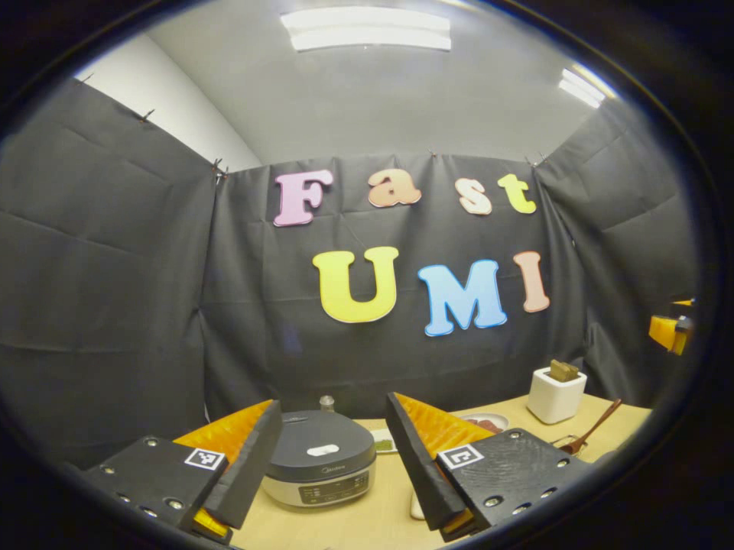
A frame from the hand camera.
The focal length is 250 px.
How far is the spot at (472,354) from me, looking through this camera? About 94.1 centimeters.
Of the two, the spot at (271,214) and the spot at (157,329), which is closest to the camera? The spot at (157,329).
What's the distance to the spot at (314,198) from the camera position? About 119.9 centimeters.
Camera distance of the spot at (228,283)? About 102.0 centimeters.
